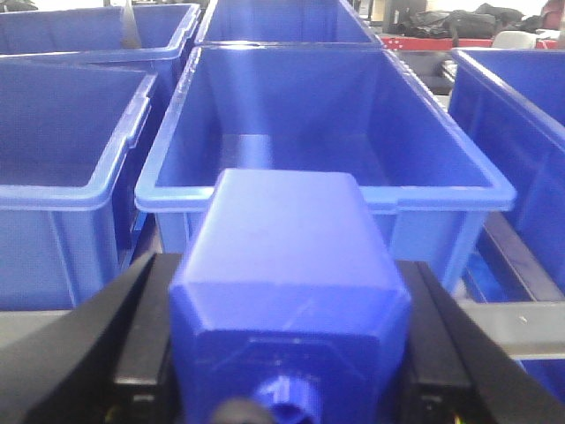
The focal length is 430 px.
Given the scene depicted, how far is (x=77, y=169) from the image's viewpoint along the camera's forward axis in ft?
2.357

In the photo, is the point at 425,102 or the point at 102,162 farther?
the point at 425,102

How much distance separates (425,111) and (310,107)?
0.289 metres

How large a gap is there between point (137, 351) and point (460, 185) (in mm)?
436

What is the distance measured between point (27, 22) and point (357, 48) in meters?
0.751

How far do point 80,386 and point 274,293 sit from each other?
3.3 cm

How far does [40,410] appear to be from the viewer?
0.189 feet

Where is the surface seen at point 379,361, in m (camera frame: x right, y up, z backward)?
(0.017, -0.027, -0.070)

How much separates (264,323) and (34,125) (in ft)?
2.407

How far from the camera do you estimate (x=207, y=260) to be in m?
0.081

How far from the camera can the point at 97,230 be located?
405mm

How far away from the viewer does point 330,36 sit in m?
1.153

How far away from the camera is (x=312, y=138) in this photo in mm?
823

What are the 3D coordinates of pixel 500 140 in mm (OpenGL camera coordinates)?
(322, 74, -618)

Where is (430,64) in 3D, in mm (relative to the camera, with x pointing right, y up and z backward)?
(509, 416, -1409)

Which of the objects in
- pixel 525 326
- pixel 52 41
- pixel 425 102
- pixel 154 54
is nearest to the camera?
pixel 525 326

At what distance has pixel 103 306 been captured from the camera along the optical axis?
0.086 meters

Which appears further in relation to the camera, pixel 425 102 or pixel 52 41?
pixel 52 41

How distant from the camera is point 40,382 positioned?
6.2 cm

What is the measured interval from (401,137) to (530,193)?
179mm

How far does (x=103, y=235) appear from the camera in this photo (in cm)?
41.6

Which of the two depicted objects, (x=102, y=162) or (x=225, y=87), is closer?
(x=102, y=162)

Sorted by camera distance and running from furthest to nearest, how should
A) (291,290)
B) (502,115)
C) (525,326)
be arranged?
(502,115) → (525,326) → (291,290)
